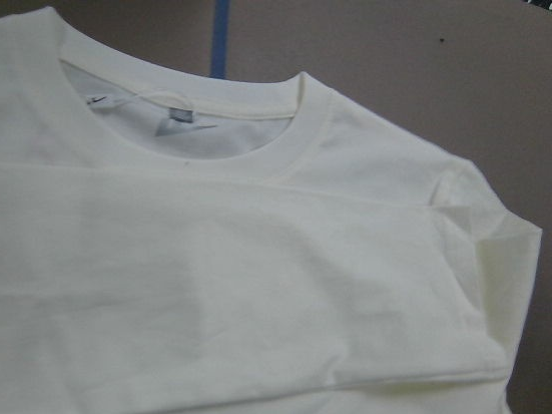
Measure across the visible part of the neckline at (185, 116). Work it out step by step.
True span: about 18.7 cm
Opposite edges: (18, 73), (313, 149)
Apparent span = sqrt((313 - 18)^2 + (149 - 73)^2) = 305 px
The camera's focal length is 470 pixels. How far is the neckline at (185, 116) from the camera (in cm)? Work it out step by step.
Distance from the camera = focal length * true span / apparent span = 470 * 18.7 / 305 = 28.8 cm
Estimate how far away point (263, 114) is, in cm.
31.1
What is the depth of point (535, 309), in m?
0.332
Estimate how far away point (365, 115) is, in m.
0.336
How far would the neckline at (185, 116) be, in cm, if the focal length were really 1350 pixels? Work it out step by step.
Distance from the camera = focal length * true span / apparent span = 1350 * 18.7 / 305 = 82.8 cm
